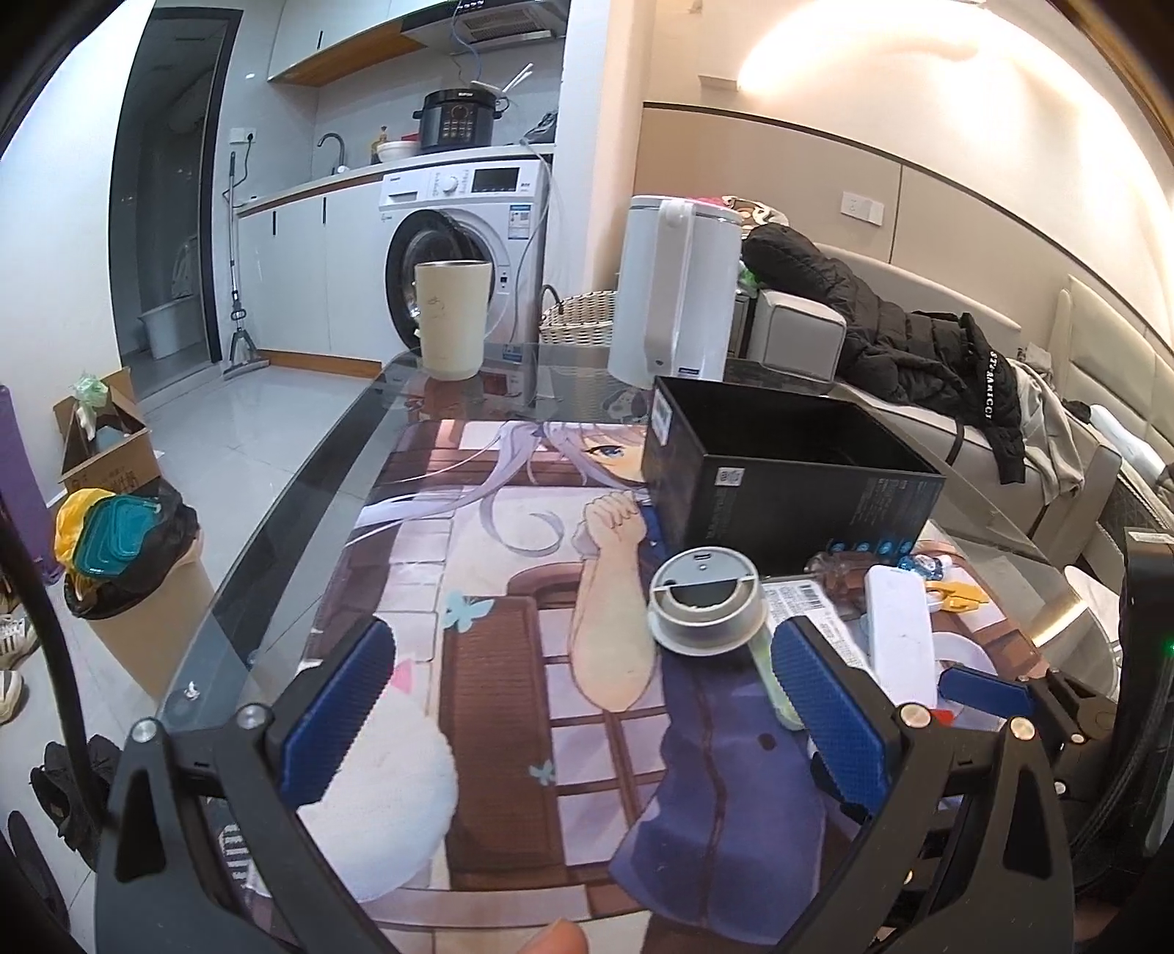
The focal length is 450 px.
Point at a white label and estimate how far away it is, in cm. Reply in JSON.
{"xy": [662, 415], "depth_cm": 27.6}
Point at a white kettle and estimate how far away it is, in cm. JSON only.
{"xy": [682, 246], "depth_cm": 36.8}
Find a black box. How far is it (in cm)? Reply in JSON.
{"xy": [780, 478], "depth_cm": 20.7}
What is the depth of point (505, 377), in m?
0.49
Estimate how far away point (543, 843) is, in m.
0.12
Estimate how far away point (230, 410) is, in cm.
141.2
